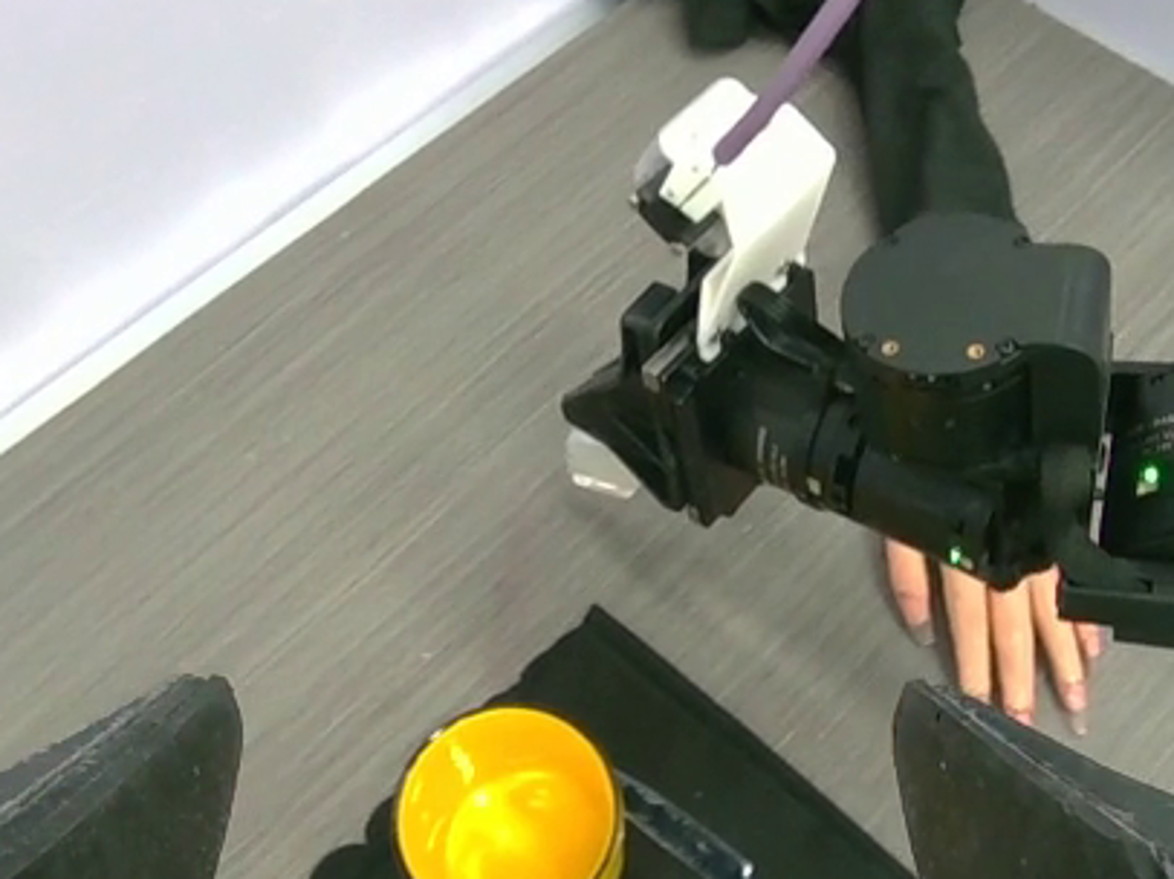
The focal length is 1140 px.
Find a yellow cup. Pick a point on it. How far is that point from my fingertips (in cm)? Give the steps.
Where the fingertips would meet: pixel (566, 703), depth ~ 14.9 cm
Yellow cup: pixel (510, 802), depth ~ 51.2 cm
Ahead = object depth - fingertip depth = 51.2 - 14.9 = 36.3 cm
Right of the fingertips ~ -3.4 cm
Down from the fingertips ~ 8.9 cm
Distance = sqrt(ahead**2 + right**2 + down**2) = sqrt(36.3**2 + (-3.4)**2 + 8.9**2) = 37.5 cm
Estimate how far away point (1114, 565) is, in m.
0.33
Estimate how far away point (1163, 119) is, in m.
0.69
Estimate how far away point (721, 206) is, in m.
0.34
